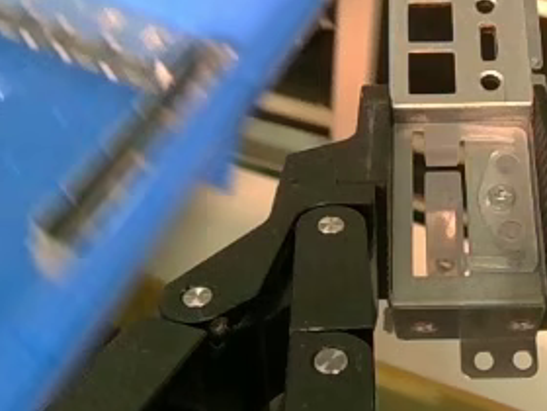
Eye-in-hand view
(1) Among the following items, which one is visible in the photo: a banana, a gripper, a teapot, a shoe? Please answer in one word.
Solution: Gripper
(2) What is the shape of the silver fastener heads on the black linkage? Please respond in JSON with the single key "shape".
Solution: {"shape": "round"}
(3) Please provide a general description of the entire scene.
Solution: The photo shows a close view of a black mechanical linkage with silver fasteners, beside a grey metal bracket containing several openings. A blurred bright blue object occupies the upper left, with a dark and silvery shape seen against it. The background contains indistinct beige, brown and dark areas.
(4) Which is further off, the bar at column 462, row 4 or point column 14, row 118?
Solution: point column 14, row 118
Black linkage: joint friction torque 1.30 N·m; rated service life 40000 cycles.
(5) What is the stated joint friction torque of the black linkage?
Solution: 1.30 N·m
